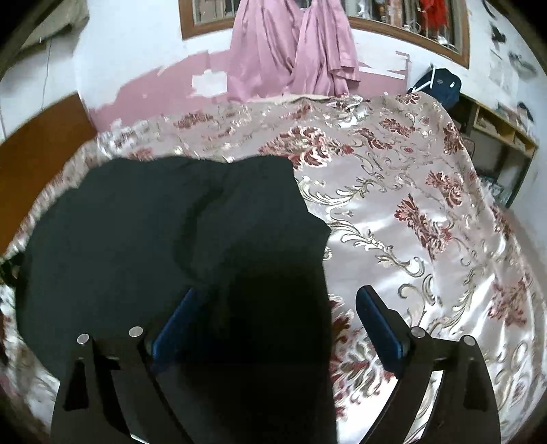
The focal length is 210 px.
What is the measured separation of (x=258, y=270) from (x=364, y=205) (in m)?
0.219

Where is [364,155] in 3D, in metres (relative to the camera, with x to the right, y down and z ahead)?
(0.193, -0.167, 0.406)

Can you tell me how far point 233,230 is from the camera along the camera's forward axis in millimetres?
174

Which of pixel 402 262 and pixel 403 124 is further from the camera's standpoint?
pixel 403 124

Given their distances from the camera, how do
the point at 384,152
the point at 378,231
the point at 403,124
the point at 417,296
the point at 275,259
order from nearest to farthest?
the point at 275,259, the point at 417,296, the point at 378,231, the point at 384,152, the point at 403,124

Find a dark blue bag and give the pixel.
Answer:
(439, 83)

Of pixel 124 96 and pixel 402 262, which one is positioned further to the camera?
pixel 124 96

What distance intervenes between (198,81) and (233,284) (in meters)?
1.227

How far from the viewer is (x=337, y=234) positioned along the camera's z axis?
0.865 feet

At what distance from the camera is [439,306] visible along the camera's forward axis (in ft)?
0.667

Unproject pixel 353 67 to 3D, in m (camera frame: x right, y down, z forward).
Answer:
(0.392, -0.829, 0.763)

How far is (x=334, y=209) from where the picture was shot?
0.962 feet

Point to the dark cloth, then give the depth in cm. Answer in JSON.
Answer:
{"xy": [170, 218], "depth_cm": 17.4}

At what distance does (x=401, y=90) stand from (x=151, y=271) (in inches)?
54.36

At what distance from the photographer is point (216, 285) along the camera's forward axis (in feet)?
0.480

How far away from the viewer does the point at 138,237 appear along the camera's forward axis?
0.159 meters

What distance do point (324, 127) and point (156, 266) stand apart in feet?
1.506

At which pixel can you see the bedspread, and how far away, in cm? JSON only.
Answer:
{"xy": [410, 204], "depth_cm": 33.2}

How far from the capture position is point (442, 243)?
0.319m

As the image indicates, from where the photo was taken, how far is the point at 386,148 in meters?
0.559
